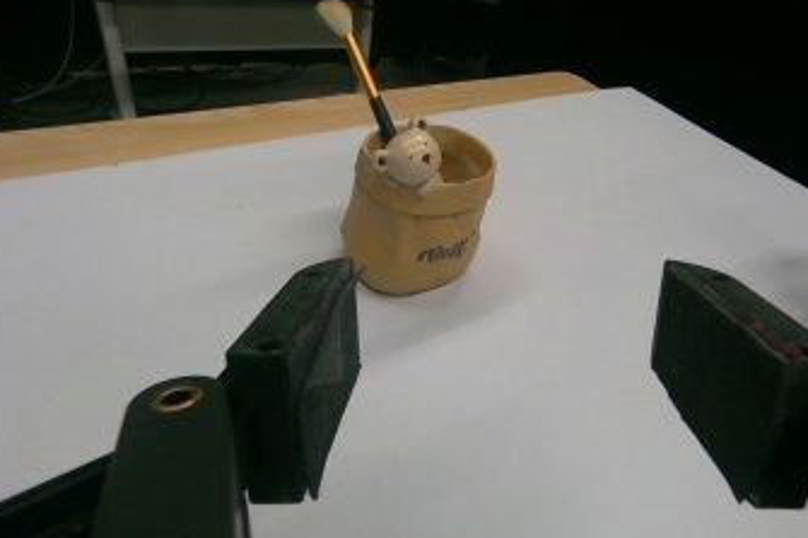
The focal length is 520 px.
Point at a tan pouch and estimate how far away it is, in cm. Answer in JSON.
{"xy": [411, 232], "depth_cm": 28.2}
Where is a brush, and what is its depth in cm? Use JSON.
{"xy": [334, 10], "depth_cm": 27.8}
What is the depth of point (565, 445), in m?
0.26
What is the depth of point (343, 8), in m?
0.28
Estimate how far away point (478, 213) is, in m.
0.30
